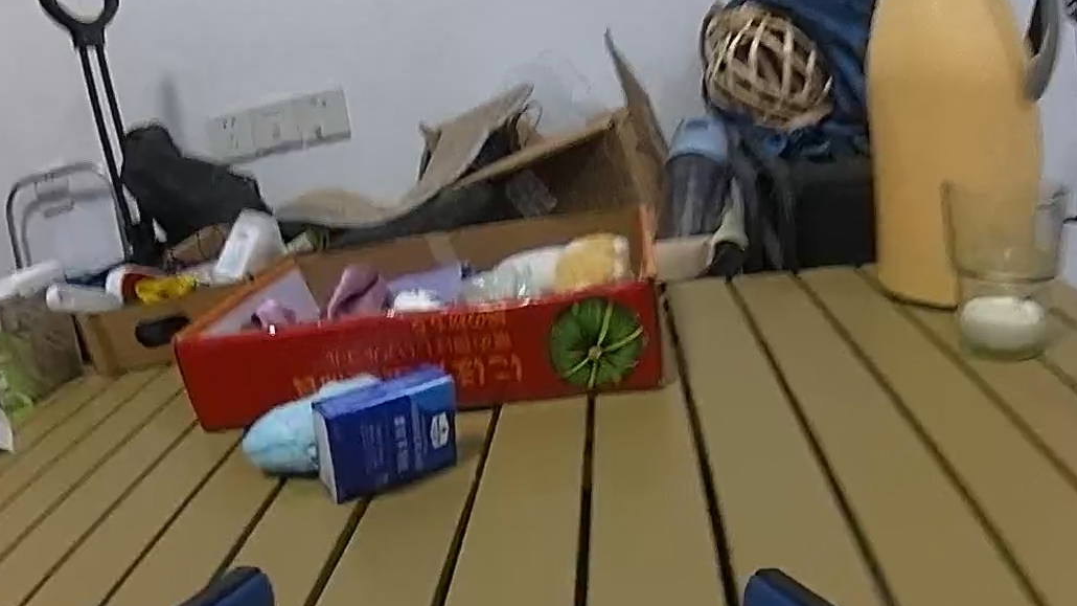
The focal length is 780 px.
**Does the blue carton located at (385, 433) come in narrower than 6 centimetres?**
no

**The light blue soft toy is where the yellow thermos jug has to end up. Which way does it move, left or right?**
left

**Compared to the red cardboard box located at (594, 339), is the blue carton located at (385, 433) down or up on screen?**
down

